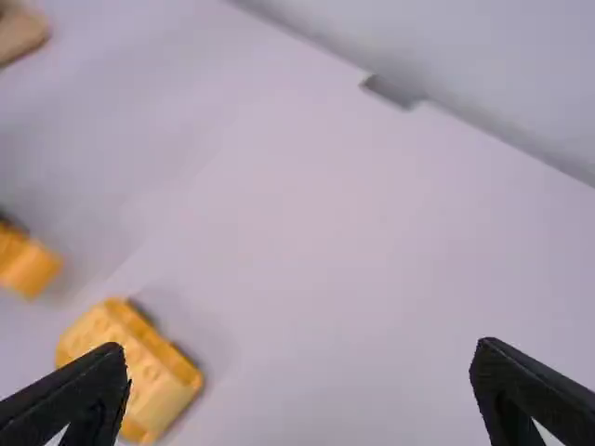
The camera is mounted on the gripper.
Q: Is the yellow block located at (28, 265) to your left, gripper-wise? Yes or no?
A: Yes
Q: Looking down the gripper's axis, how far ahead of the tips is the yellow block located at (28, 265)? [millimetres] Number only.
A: 135
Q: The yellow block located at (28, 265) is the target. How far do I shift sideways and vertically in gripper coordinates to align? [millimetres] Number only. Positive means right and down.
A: (-183, 56)
